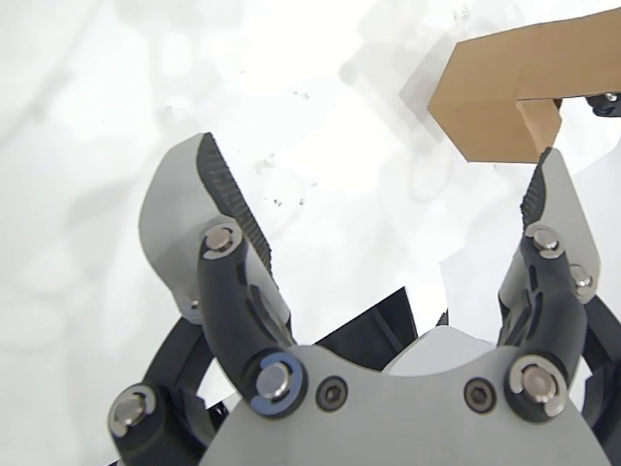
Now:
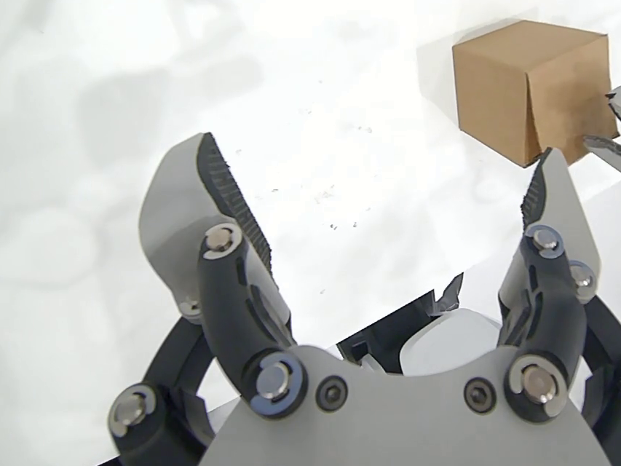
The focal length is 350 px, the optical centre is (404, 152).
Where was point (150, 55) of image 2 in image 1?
[85, 2]
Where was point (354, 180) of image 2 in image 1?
[297, 149]
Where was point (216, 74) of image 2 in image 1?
[149, 26]
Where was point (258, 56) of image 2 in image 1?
[189, 11]
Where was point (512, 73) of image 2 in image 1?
moved
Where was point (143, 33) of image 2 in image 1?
out of view
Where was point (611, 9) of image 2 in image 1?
out of view
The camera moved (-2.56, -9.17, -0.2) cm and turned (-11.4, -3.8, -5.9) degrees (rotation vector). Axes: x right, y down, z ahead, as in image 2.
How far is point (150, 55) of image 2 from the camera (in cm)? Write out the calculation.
Same point in image 1: (85, 2)
Lens distortion: too large to triangulate
Depth ≈ 18.4 cm
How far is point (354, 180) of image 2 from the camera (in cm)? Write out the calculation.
Same point in image 1: (297, 149)
Lens distortion: small
Corrected for the turn = (297, 149) rotated by (11.4, 3.8, 5.9) degrees = (324, 69)
Shift in y = 69 − 180 = -111 px
Pixels from centre = 69 − 152 = -83 px
Depth = (focal length × move down − pixels from centre × move ahead) ÷ shift = (350 × (-9.17) − (-83) × (-0.2)) ÷ (-111) = (-3209.5 − 16.6) ÷ (-111) = -3226.1 ÷ (-111) = 29.1 cm
